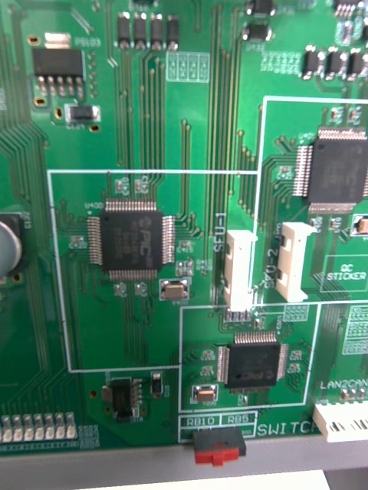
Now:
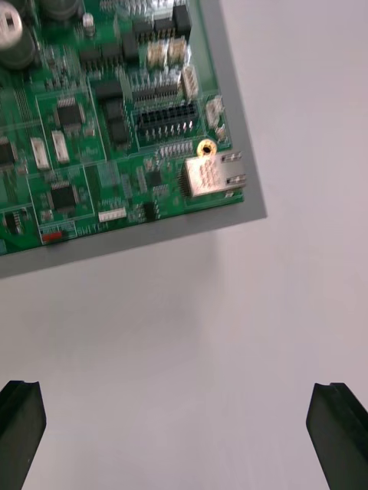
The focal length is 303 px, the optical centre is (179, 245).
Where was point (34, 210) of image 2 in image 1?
[180, 380]
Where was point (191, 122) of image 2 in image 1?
out of view
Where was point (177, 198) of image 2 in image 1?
out of view
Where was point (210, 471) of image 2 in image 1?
out of view
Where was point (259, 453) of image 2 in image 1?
out of view
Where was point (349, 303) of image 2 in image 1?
out of view
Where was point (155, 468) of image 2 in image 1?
out of view
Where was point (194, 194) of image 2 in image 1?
out of view
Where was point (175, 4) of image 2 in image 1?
out of view
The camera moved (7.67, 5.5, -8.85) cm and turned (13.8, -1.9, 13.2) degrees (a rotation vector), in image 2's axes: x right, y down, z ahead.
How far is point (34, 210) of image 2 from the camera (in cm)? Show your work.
In image 1: (180, 380)
Lens distortion: small
Corrected for the turn = (180, 380) rotated by (-13.8, 1.9, -13.2) degrees = (236, 474)
Parallax in y = 474 − 210 = 264 px
Pixels from centre = 474 − 245 = 229 px
Depth = (focal length × move down − pixels from centre × move ahead) / parallax = (303 × 5.5 − 229 × (-8.85)) / 264 = (1666.5 − (-2026.65)) / 264 = 3693.15 / 264 = 14.0 cm
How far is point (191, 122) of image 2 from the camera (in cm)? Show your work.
In image 1: out of view, so can't triangulate
Depth by eye ≈ 14.3 cm
